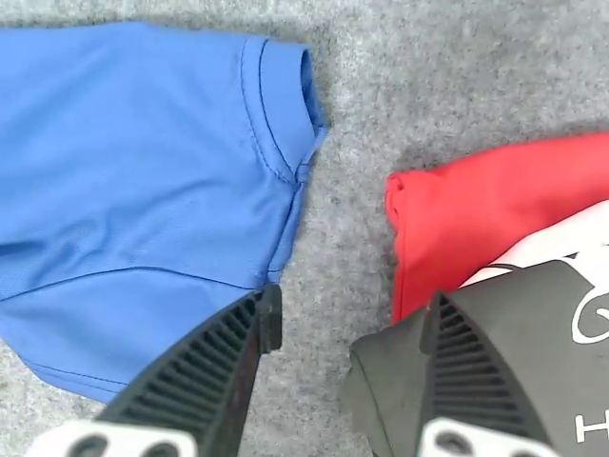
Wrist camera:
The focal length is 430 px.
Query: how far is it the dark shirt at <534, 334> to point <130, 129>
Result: 20.2 centimetres
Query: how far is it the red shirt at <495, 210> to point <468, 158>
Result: 2.8 centimetres
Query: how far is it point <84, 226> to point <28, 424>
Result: 12.9 centimetres
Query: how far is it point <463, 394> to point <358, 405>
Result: 8.7 centimetres
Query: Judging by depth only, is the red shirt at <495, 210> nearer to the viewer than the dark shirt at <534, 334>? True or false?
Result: false
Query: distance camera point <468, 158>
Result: 20.4 centimetres
